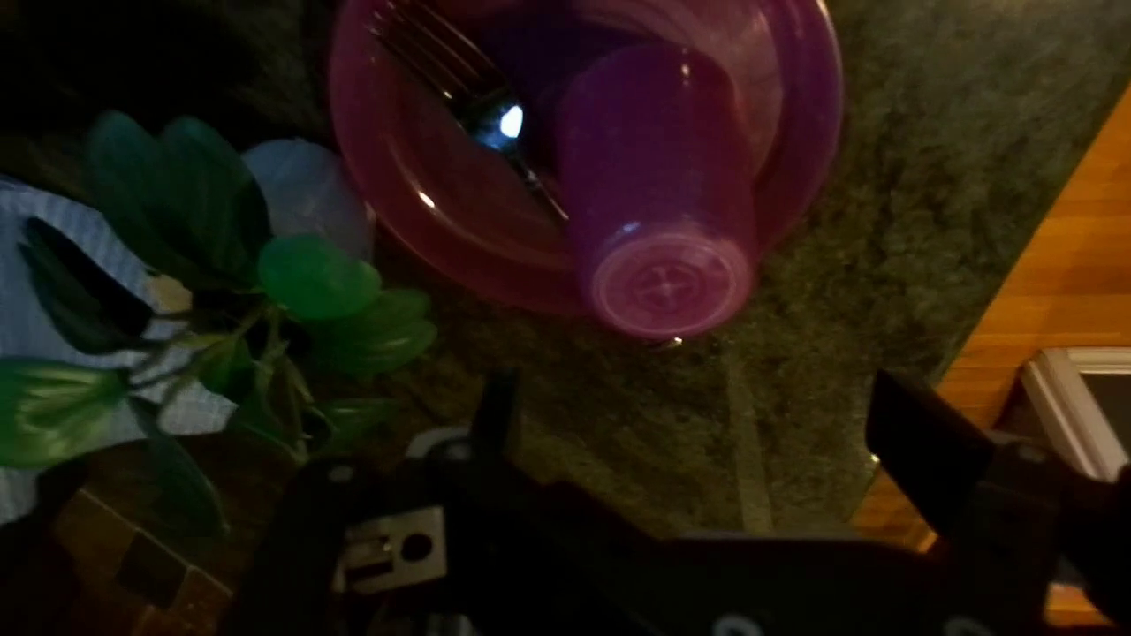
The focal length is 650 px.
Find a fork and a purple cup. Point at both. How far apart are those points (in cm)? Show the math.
Fork: at (490, 110), depth ≈ 24.1 cm
Purple cup: at (659, 169), depth ≈ 19.4 cm
Difference across the image ≈ 6.5 cm
Depth difference = 24.1 − 19.4 = 4.7 cm
Total distance = √(difference across the image² + depth difference²) = √(6.5² + 4.7²) = 8.0 cm
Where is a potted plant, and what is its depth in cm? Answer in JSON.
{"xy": [318, 274], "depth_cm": 19.1}
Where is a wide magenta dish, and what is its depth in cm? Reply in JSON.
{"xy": [477, 239], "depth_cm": 29.5}
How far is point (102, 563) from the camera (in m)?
0.560
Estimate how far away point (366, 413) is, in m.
0.262
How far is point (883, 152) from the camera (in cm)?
26.1
